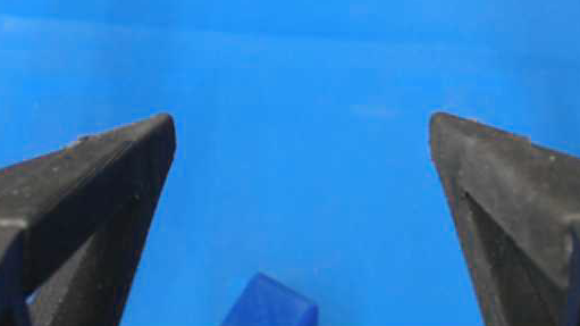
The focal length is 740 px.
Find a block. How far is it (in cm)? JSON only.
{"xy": [270, 310], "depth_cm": 35.9}
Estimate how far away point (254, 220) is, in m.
0.443
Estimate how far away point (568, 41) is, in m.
0.546
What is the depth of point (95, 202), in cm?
11.5
